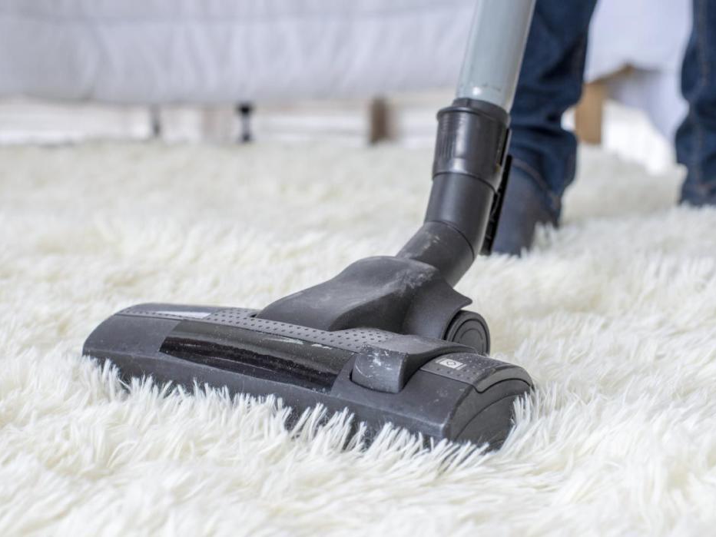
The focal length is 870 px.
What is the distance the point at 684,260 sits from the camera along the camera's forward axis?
0.69 m

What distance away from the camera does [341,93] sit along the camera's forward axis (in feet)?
5.95

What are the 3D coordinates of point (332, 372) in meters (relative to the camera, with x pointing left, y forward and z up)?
(0.01, 0.37, -0.04)

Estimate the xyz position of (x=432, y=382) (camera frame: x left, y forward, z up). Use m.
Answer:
(-0.03, 0.35, -0.05)

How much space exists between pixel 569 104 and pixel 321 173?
0.52 m

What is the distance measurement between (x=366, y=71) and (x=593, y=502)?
1541 millimetres

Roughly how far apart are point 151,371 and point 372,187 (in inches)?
34.0

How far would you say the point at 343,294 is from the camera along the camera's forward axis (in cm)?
44

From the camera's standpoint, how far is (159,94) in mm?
1769

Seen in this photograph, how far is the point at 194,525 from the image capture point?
0.96 feet

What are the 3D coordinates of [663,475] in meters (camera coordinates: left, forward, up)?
(-0.11, 0.32, -0.08)

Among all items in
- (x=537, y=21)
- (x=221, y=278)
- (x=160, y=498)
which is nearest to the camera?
(x=160, y=498)

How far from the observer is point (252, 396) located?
15.2 inches

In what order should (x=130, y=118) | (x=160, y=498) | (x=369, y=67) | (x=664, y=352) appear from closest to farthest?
(x=160, y=498)
(x=664, y=352)
(x=369, y=67)
(x=130, y=118)

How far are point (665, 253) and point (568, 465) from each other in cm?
49

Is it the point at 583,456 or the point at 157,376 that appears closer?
the point at 583,456

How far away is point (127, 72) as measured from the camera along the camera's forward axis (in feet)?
5.68

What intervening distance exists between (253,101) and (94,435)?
1539 millimetres

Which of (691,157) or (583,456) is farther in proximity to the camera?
(691,157)

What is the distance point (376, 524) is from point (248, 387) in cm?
11

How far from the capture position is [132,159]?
152 cm

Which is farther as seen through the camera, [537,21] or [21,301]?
[537,21]

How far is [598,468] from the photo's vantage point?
0.34m
